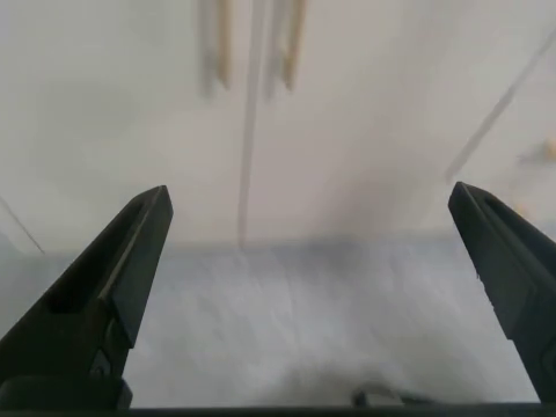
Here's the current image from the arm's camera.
The camera is separated from the spot at pixel (535, 89) by 614 millimeters.
Of the two, the spot at pixel (51, 111) and the spot at pixel (263, 247), the one nearest the camera is the spot at pixel (51, 111).
In this image, the depth of the spot at pixel (124, 144) is roughly 574 millimeters.
Between the spot at pixel (141, 176) and the spot at pixel (292, 319), the one that lies farther from the camera is the spot at pixel (292, 319).
The distance of the spot at pixel (535, 89) from the spot at pixel (292, 319) is about 676 millimeters.
From the spot at pixel (51, 111) to the spot at pixel (141, 176) it is 169 millimeters.
The spot at pixel (275, 275) and the spot at pixel (124, 144) are 516 millimeters apart.
The distance from the camera to the spot at pixel (275, 275) is 950 millimeters.
